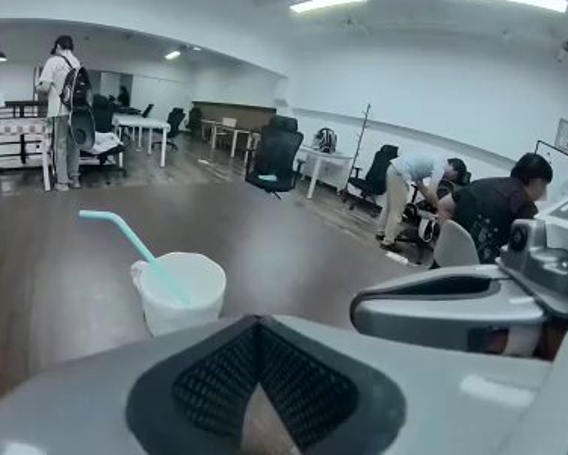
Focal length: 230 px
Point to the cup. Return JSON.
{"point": [185, 295]}
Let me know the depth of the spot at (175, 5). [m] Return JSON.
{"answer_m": 2.28}
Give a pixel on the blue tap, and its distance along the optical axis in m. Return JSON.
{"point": null, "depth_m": null}
